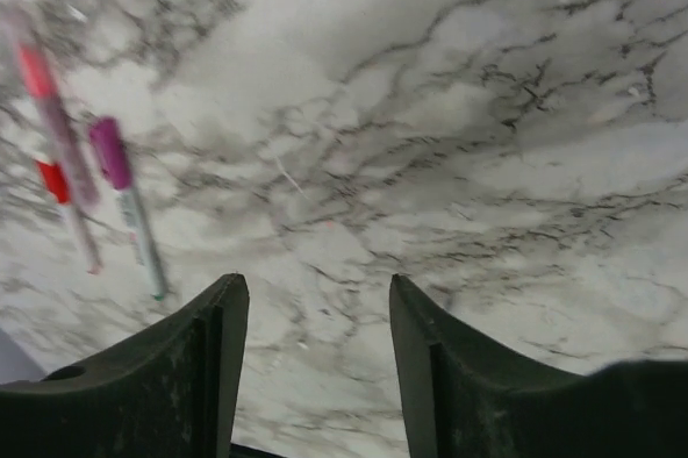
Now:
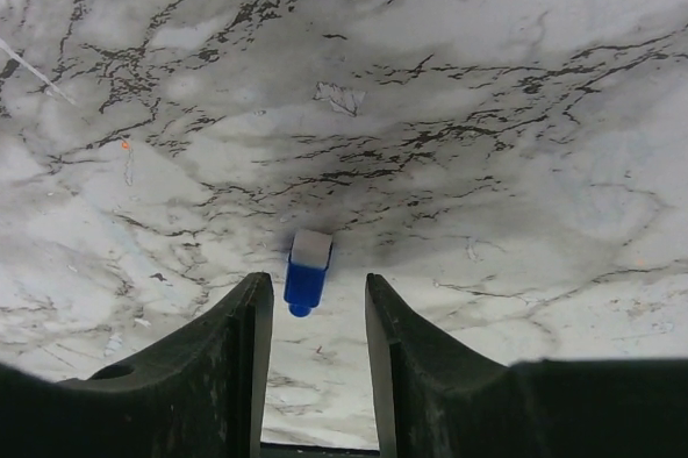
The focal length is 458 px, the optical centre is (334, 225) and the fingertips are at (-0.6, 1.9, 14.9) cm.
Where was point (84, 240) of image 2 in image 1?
[283, 280]
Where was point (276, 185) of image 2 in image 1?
[416, 257]
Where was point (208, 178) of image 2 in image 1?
[374, 248]
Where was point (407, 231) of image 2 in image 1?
[501, 297]
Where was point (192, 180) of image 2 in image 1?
[363, 249]
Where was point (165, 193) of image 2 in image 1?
[345, 255]
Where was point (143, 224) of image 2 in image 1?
[325, 274]
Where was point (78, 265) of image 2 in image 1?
[273, 297]
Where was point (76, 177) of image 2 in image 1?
[293, 239]
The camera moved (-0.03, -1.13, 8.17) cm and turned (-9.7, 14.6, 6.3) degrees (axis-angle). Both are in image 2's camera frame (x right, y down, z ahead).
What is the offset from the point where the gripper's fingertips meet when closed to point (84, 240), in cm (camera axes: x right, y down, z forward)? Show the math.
Match in image 1: (283, 280)
Lens distortion: small
Without the rotation = (283, 280) rotated by (9.7, -14.6, -6.3) degrees = (162, 215)
Shift in x = 162 - 84 = 78 px
Pixels from centre = 162 - 334 = -172 px
Depth = (focal length * move right - pixels from centre * move ahead) / shift = (458 * (-0.03) - (-172) * 8.17) / 78 = (-13.74 - (-1405.24)) / 78 = 1391.5 / 78 = 17.8 cm
Right of the camera = (x - centre x) * depth / focal length = (84 - 334) * 17.8 / 458 = -9.7 cm
Down from the camera = (y - centre y) * depth / focal length = (240 - 225) * 17.8 / 458 = 0.6 cm
Offset = (right, down, depth) - fingertips = (-9.7, 0.6, 17.8) - (-0.6, 1.9, 14.9) = (-9.1, -1.3, 2.9) cm
Between the fingers? no
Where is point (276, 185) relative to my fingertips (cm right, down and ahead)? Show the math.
Match in image 1: (416, 257)
Lens distortion: small
Without the rotation = (416, 257) rotated by (9.7, -14.6, -6.3) degrees = (297, 176)
Shift in x = 297 - 276 = 21 px
Pixels from centre = 297 - 334 = -37 px
Depth = (focal length * move right - pixels from centre * move ahead) / shift = (458 * (-0.03) - (-37) * 8.17) / 21 = (-13.74 - (-302.29)) / 21 = 288.55 / 21 = 13.7 cm
Right of the camera = (x - centre x) * depth / focal length = (276 - 334) * 13.7 / 458 = -1.7 cm
Down from the camera = (y - centre y) * depth / focal length = (185 - 225) * 13.7 / 458 = -1.2 cm
Offset = (right, down, depth) - fingertips = (-1.7, -1.2, 13.7) - (-0.6, 1.9, 14.9) = (-1.1, -3.1, -1.2) cm
Between the fingers? no
